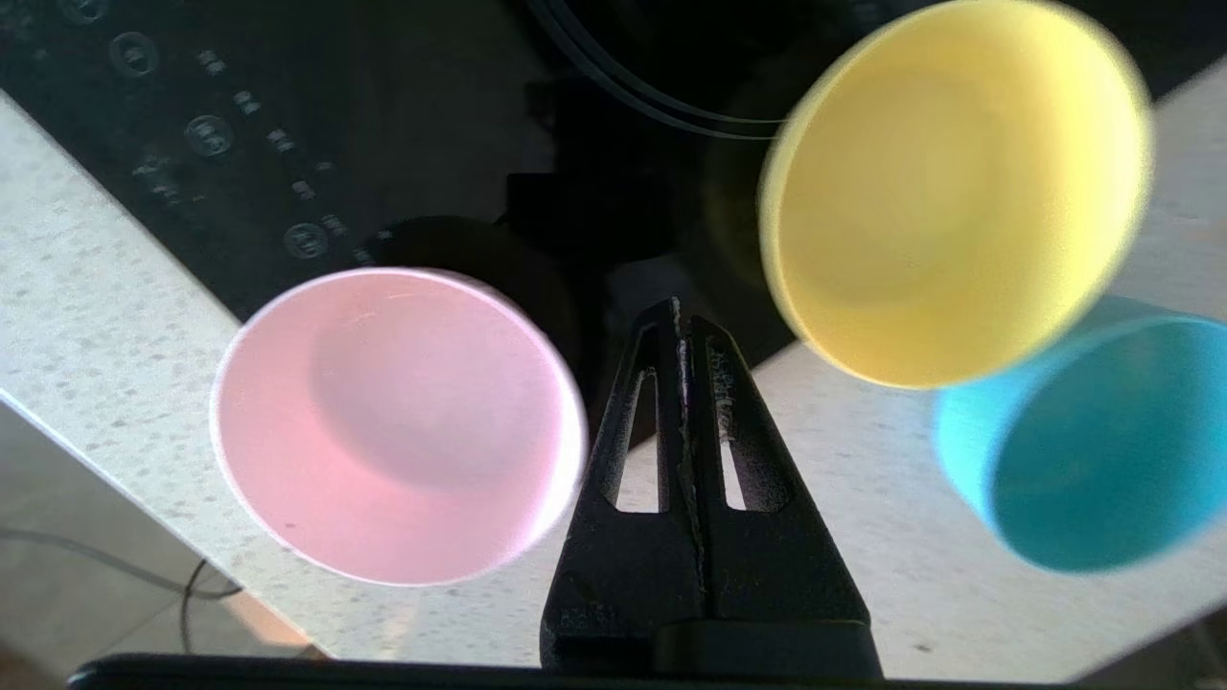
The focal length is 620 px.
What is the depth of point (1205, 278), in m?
0.267
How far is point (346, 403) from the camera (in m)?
0.256
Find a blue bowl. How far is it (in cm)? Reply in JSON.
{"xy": [1093, 450], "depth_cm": 27.9}
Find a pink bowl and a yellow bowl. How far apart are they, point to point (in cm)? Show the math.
Pink bowl: pixel (398, 426), depth ≈ 26.2 cm
Yellow bowl: pixel (953, 186), depth ≈ 22.6 cm
Offset in the image plane ≈ 23.5 cm
Depth offset = 26.2 - 22.6 = 3.6 cm
Total distance = √(offset in the image plane² + depth offset²) = √(23.5² + 3.6²) = 23.8 cm
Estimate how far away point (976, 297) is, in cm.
22.5
